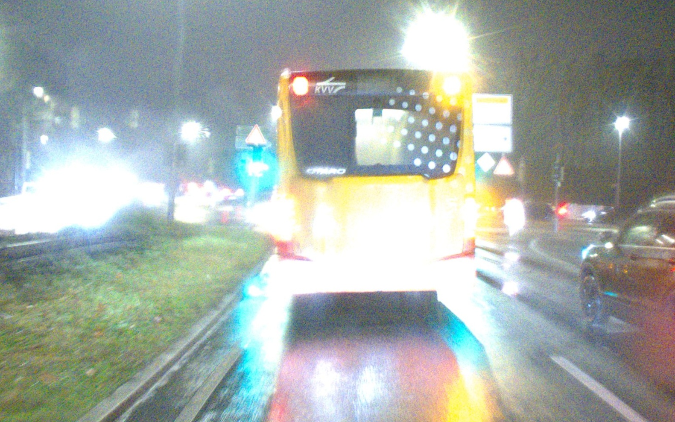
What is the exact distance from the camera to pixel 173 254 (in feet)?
47.2

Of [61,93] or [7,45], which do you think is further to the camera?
[61,93]

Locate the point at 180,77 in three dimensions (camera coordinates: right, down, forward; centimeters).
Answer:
(-409, -331, 1812)

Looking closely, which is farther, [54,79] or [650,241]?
[54,79]

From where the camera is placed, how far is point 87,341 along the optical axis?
265 inches

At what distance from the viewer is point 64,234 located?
9.71m

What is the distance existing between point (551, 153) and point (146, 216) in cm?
2094

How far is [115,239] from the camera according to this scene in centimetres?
1221

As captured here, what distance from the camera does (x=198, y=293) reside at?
1029cm

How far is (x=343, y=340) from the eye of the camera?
25.2 feet

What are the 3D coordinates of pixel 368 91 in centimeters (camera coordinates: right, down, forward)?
(36, -134, 807)

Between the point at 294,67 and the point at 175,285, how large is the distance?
12.9ft

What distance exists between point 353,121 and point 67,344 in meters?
3.79

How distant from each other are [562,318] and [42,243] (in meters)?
6.71

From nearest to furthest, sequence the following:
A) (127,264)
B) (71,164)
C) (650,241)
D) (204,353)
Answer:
(204,353), (650,241), (71,164), (127,264)

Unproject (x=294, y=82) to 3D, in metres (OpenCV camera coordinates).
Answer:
(-0.50, -1.44, 8.10)

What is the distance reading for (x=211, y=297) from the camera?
9.96 metres

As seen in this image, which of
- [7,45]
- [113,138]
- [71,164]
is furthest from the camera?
[7,45]

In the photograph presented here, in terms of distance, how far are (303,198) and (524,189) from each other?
1792 centimetres

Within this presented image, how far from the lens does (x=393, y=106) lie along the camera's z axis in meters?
8.13

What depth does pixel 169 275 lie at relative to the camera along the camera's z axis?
11290 millimetres

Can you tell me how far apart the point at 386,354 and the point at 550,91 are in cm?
2448

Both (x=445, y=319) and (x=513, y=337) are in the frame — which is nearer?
(x=513, y=337)
